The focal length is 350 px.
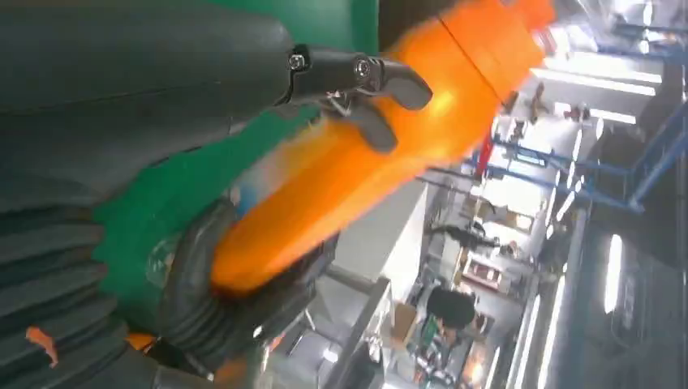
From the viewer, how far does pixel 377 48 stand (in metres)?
0.68

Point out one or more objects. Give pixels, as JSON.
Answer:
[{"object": "bottle", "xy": [364, 170]}]
